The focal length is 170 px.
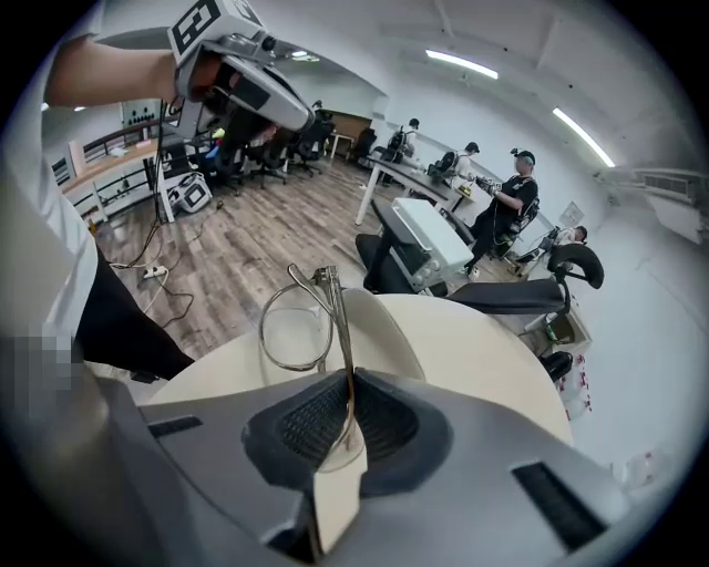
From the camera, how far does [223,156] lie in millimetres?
1177

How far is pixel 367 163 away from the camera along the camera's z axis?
3.738 m

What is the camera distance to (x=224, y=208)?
4.471 feet

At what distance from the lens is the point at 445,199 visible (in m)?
1.165

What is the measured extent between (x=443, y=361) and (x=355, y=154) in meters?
4.977

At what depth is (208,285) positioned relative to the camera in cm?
88.7

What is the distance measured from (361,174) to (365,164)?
698mm

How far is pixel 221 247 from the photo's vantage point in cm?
108.6

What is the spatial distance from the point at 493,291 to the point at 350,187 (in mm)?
2811

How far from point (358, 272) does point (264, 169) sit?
188.4 cm

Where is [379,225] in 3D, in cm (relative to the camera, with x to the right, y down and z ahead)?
(32.9, -80.0, 205.8)

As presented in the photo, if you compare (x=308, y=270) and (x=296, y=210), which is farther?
(x=296, y=210)

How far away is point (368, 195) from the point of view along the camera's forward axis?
5.294 feet

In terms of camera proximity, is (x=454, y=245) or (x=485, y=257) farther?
(x=485, y=257)

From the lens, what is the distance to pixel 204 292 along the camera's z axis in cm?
84.7

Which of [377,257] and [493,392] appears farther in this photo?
[377,257]

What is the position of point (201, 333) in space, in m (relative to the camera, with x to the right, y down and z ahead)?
(-0.843, 0.256, 0.716)
